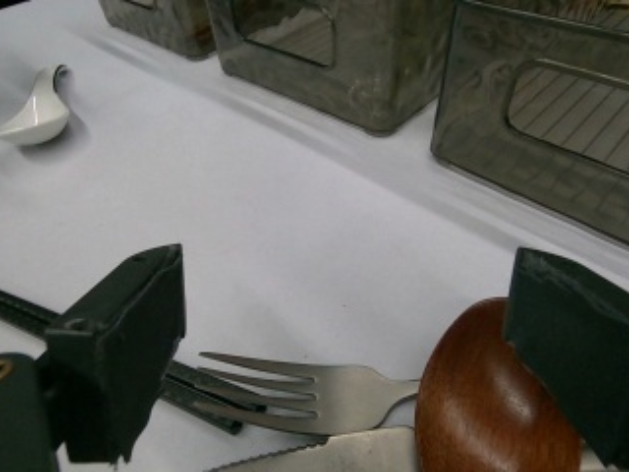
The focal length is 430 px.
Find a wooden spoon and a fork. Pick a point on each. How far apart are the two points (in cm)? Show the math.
Wooden spoon: pixel (492, 425), depth ≈ 11.1 cm
Fork: pixel (341, 400), depth ≈ 14.0 cm
Offset in the image plane ≈ 3.7 cm
Depth offset = 14.0 - 11.1 = 2.9 cm
Straight-line distance = √(offset in the image plane² + depth offset²) = √(3.7² + 2.9²) = 4.7 cm
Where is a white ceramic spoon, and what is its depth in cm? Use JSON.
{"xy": [38, 122], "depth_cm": 26.5}
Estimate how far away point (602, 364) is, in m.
0.067
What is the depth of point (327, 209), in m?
0.204
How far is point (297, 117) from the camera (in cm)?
26.1
